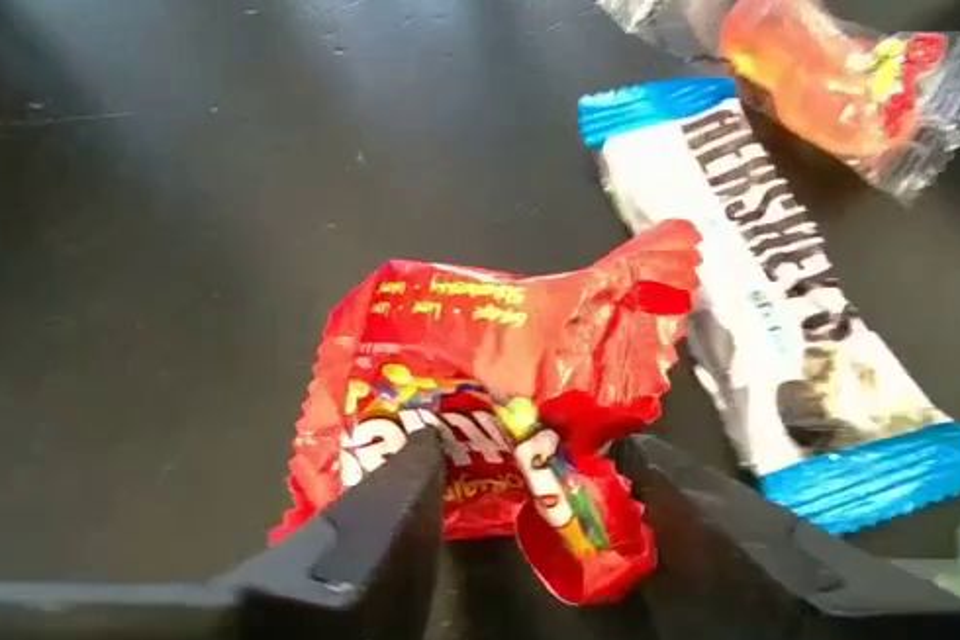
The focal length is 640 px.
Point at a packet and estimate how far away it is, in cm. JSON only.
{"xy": [855, 451], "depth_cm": 9.8}
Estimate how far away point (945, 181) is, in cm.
11.7
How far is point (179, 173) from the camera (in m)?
0.159
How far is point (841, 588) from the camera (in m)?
0.057
